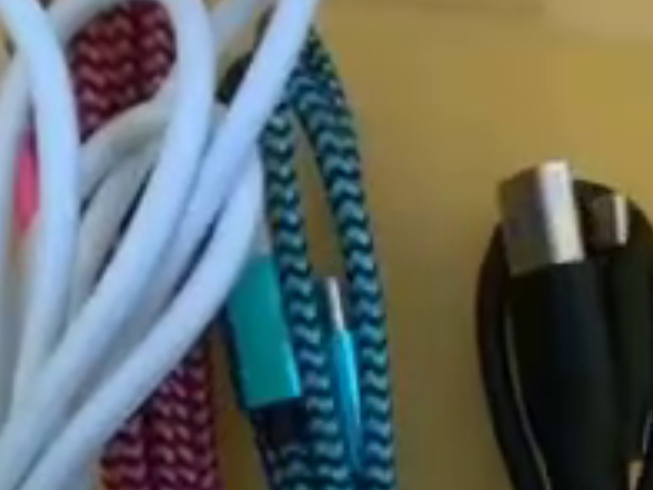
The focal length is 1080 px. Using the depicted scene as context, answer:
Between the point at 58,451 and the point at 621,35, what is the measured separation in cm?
10.1

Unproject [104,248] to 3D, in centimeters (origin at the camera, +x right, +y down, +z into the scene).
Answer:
(-1.9, 0.1, 9.8)

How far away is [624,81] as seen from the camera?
6.01 inches

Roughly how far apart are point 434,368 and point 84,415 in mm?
59

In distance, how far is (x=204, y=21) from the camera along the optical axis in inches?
3.95

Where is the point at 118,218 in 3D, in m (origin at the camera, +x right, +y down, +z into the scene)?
(-0.018, -0.002, 0.099)

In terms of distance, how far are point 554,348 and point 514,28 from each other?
50 mm

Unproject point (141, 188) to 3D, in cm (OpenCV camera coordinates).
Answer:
(-1.6, -0.5, 9.9)

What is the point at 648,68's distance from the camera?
0.504 ft

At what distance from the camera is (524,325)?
0.13 metres

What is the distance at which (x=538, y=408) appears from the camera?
5.08 inches

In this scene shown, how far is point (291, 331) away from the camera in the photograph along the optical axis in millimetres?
110

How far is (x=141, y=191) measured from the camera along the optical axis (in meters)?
0.10

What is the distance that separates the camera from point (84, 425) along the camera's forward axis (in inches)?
3.70

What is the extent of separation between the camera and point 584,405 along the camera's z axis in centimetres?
12.4
